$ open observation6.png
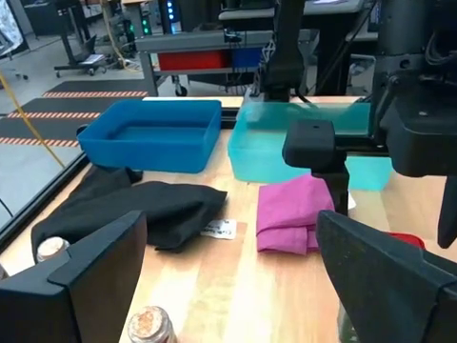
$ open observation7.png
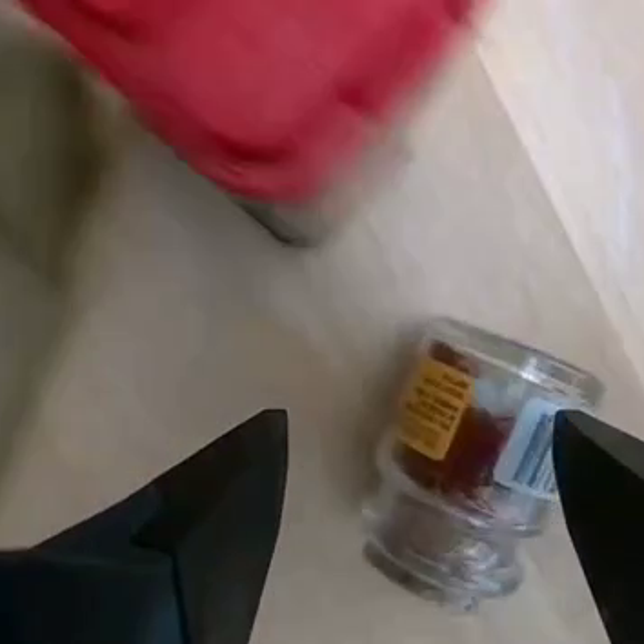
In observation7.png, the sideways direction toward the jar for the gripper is right.
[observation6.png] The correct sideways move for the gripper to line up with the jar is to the left.
